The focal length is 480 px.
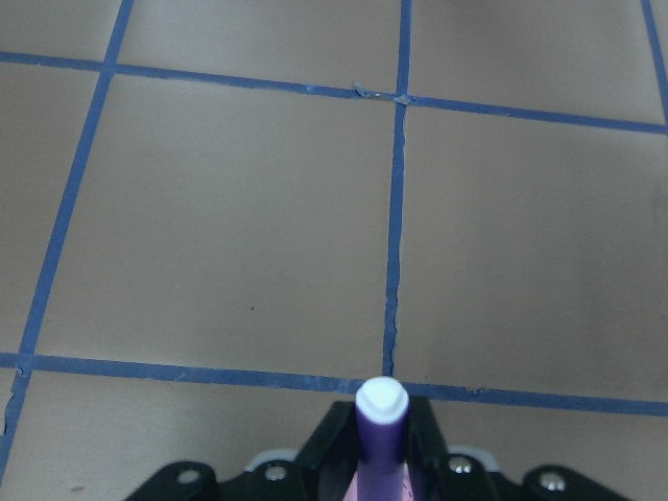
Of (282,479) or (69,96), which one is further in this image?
(69,96)

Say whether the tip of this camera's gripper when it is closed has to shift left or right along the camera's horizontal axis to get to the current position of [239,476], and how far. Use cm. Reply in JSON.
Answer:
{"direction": "left", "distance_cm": 3.4}

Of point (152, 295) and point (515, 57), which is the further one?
point (515, 57)

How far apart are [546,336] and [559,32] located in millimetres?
288

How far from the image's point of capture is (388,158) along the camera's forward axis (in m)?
0.39

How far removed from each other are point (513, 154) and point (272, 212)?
20.4cm

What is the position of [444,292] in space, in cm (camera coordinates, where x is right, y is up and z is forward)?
(7.9, -3.0, 35.8)

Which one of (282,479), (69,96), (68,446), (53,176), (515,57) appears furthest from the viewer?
(515,57)

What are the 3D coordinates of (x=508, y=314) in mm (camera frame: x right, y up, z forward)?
(127, -46, 356)

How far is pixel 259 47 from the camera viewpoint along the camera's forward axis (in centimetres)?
41.7

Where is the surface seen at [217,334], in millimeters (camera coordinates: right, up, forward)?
(-82, -57, 335)

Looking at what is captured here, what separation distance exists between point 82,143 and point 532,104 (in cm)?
37.2

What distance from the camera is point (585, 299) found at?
1.198 ft

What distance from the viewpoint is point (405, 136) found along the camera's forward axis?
0.40m

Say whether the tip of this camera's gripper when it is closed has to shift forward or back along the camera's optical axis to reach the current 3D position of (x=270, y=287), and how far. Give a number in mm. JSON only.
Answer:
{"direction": "forward", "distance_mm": 189}

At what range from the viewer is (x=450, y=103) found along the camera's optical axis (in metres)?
0.41

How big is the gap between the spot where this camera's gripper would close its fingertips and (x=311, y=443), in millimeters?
42

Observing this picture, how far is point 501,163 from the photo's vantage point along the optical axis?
39.8 centimetres

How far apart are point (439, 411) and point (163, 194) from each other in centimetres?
25.5

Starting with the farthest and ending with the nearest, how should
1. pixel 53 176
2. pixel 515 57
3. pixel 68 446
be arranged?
pixel 515 57, pixel 53 176, pixel 68 446

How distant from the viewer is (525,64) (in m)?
0.43

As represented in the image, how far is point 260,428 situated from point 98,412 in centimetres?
10.5

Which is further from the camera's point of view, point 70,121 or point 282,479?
point 70,121

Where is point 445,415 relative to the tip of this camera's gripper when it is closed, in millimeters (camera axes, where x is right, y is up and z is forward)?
(61, -54, 169)

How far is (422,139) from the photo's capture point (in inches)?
15.74

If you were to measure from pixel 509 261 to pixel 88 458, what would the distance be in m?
0.32

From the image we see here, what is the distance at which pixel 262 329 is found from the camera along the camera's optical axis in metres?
0.34
